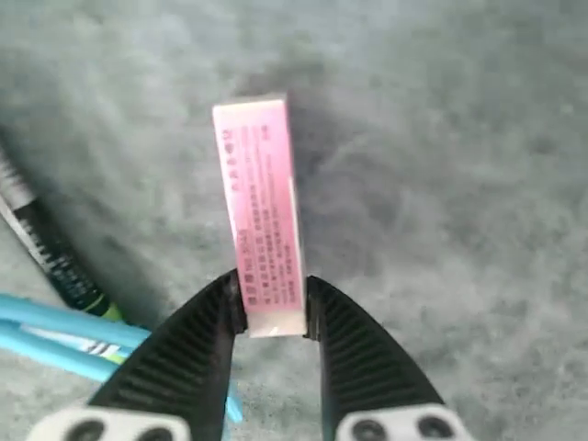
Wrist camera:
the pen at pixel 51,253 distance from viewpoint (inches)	5
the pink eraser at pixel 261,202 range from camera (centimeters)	11
